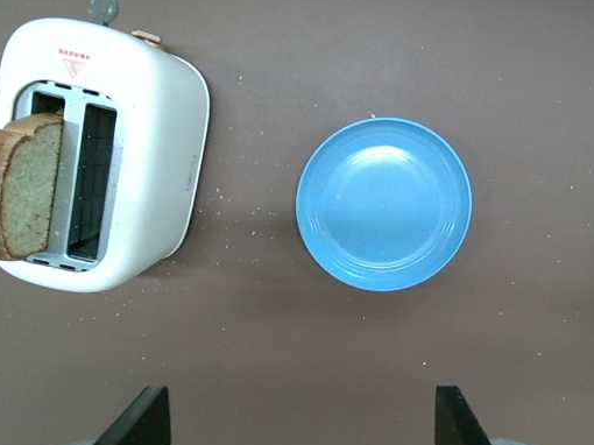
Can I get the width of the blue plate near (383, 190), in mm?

198 mm.

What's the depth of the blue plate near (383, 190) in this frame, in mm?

524 mm.

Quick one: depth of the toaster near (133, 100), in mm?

353 mm.

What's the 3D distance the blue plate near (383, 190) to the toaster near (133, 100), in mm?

282 mm.

